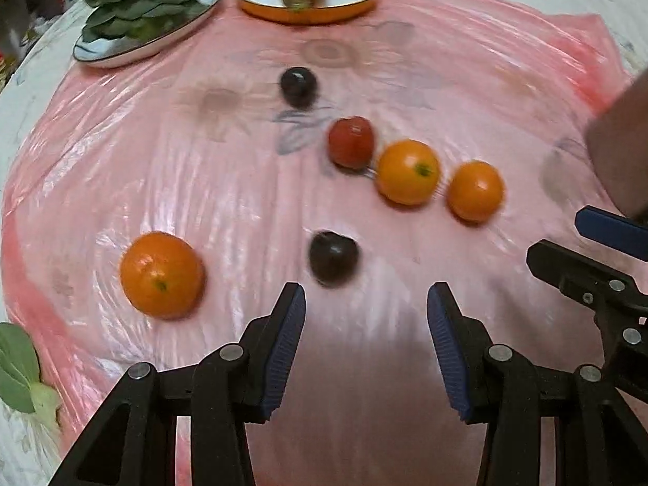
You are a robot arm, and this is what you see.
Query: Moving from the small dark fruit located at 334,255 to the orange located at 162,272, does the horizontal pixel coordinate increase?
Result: no
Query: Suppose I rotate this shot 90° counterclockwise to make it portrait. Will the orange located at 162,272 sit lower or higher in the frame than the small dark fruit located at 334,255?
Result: lower
